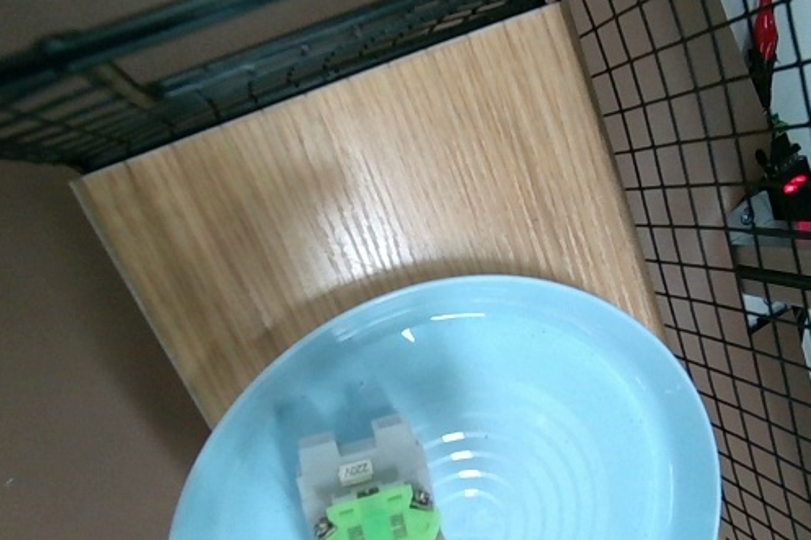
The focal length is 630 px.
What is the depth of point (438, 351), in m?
0.20
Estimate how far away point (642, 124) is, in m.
0.38
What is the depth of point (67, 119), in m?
0.13
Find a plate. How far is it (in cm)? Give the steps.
Location: (560, 424)
Edges: (180, 502), (718, 502)
Size in the image = 718 - 180 = 538 px
Actual size ≈ 17.7 cm
Distance = focal length × actual size / size in the image = 630 × 17.7 / 538 = 20.7 cm
